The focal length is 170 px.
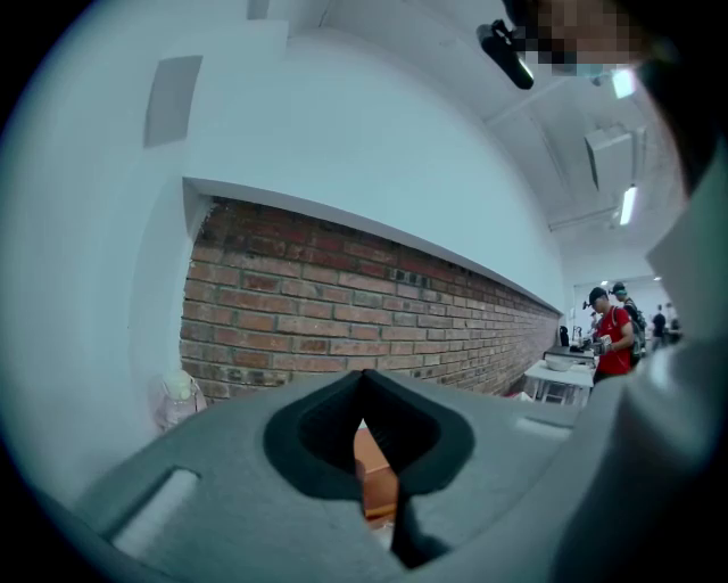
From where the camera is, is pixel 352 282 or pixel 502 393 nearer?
pixel 352 282

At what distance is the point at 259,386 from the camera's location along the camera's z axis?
1.451 feet

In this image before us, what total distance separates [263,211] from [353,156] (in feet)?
1.100

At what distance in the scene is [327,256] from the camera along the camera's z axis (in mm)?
566

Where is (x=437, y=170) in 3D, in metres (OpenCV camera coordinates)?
(0.324, -0.523, 0.637)

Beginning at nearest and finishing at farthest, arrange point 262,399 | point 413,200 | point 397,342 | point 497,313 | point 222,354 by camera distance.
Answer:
point 262,399, point 222,354, point 413,200, point 397,342, point 497,313

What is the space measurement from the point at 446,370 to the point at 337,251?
77.8 cm

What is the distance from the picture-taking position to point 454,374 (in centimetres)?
80.6

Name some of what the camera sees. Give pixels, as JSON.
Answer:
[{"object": "container", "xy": [375, 476]}]

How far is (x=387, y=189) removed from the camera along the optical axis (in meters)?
0.508

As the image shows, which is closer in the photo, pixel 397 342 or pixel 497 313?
pixel 397 342

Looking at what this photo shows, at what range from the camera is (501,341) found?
107.9 cm

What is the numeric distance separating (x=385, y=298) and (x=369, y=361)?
0.795ft

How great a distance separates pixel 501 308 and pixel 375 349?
109.3 centimetres

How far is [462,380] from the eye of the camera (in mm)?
839

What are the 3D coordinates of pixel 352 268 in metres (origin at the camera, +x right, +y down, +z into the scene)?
(-0.042, -0.072, 0.601)

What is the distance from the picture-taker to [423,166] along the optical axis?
1.966ft

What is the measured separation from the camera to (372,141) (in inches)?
19.62
